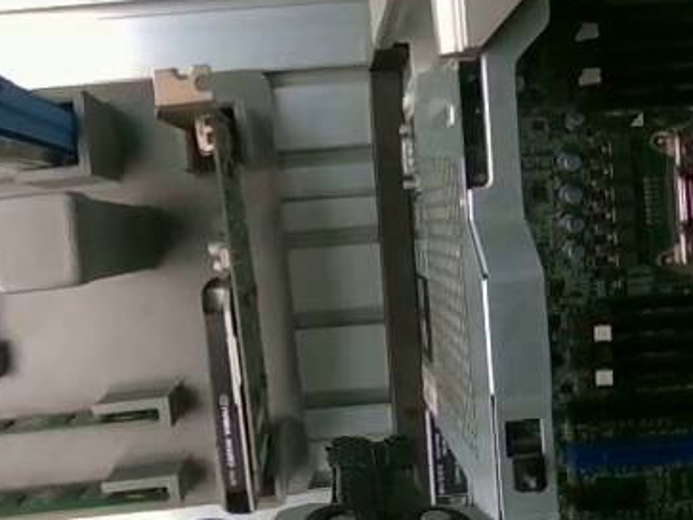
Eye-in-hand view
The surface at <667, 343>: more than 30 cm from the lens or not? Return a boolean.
True
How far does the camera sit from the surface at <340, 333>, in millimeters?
Measured from the camera, the surface at <340, 333> is 370 mm away.
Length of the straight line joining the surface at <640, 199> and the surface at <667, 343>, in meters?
Measured point to point, the surface at <640, 199> and the surface at <667, 343> are 0.068 m apart.
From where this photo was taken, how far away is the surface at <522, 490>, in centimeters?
Measured from the camera, the surface at <522, 490> is 20.4 cm away.
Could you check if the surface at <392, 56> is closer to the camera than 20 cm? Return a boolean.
False
